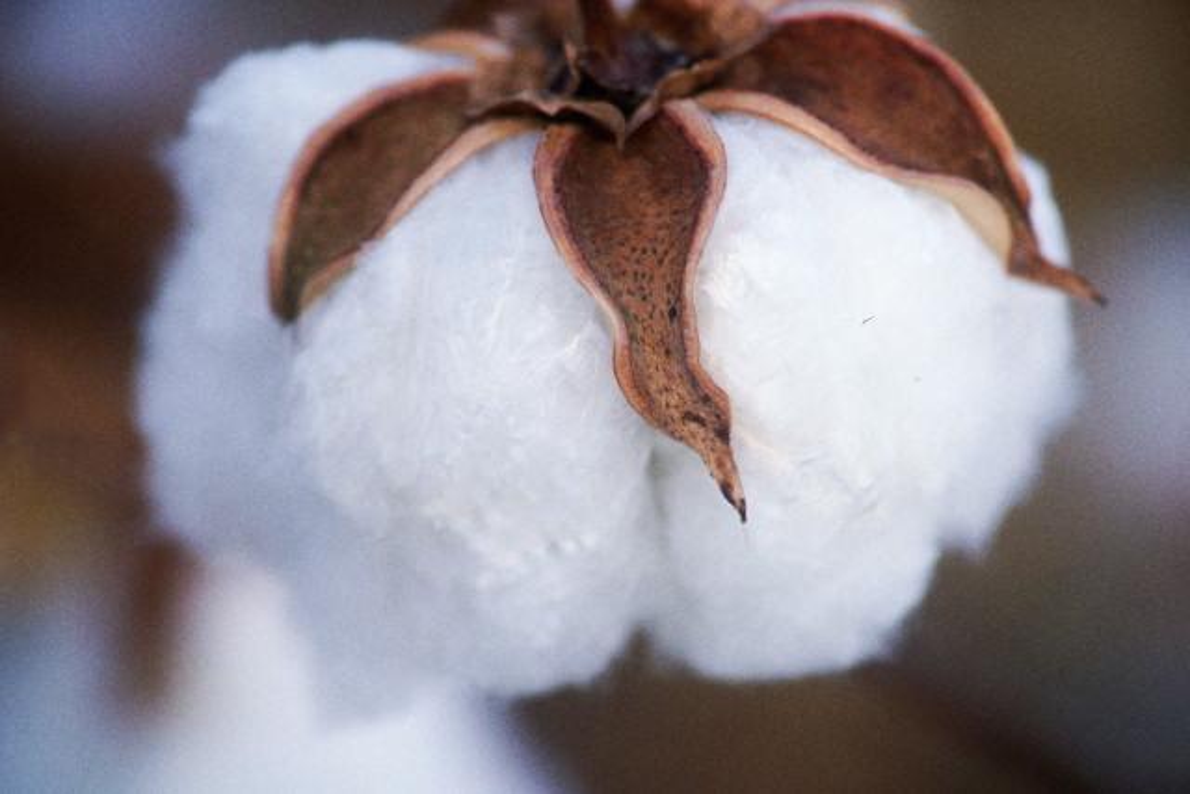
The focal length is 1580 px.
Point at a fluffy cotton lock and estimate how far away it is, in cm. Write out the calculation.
Pixel: (534, 437)
Edges: (140, 378), (1047, 437)
Size in the image = sqrt((1047 - 140)^2 + (437 - 378)^2) = 909 px
True size ≈ 7.2 cm
Depth = focal length * true size / size in the image = 1580 * 7.2 / 909 = 12.5 cm
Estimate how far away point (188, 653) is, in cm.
15.9
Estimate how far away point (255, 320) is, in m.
0.134
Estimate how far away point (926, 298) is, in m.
0.123
